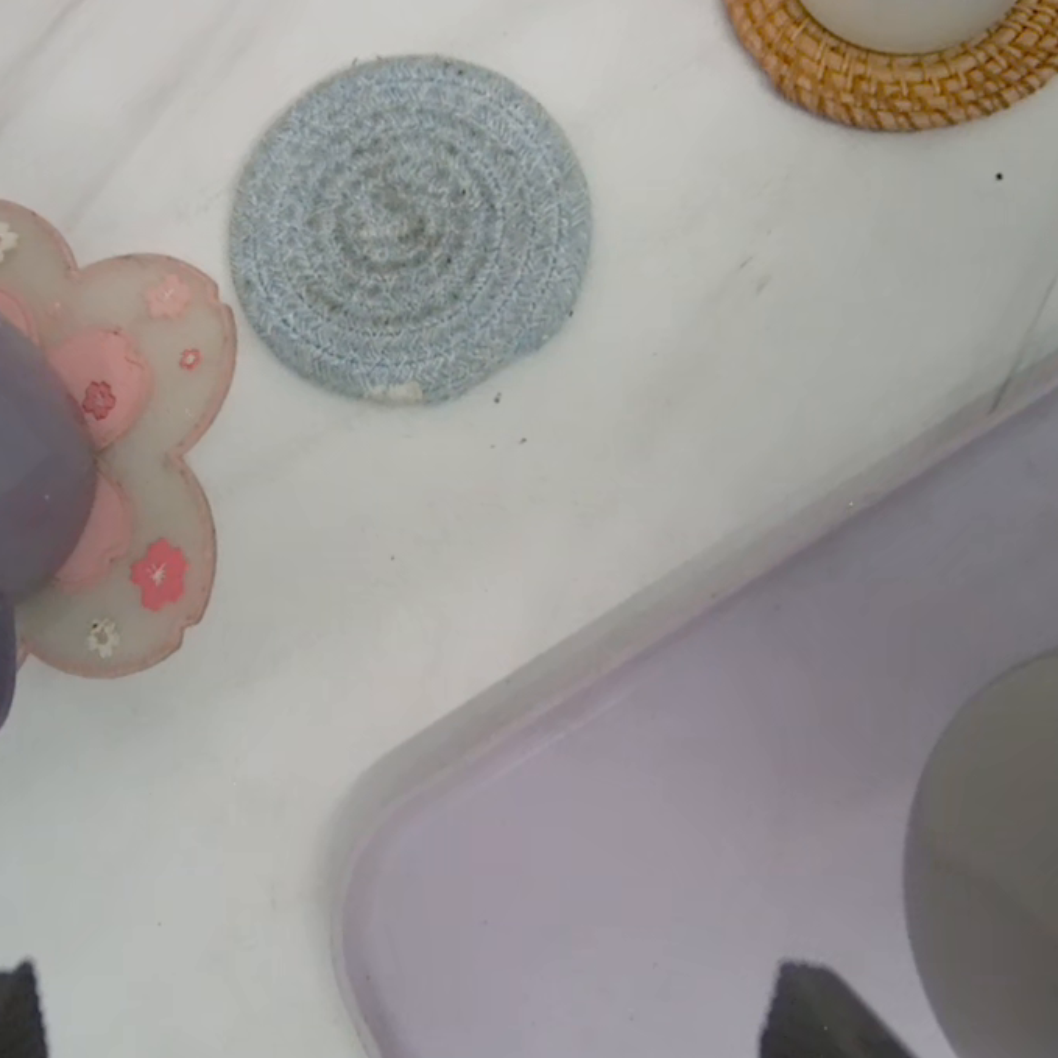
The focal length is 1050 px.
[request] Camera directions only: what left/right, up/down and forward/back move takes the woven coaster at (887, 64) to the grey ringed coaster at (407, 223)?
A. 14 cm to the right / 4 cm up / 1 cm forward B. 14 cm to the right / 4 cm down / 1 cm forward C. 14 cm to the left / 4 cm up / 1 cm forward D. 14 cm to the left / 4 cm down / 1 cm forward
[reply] D
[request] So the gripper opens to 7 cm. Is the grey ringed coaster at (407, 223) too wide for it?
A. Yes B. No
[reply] A
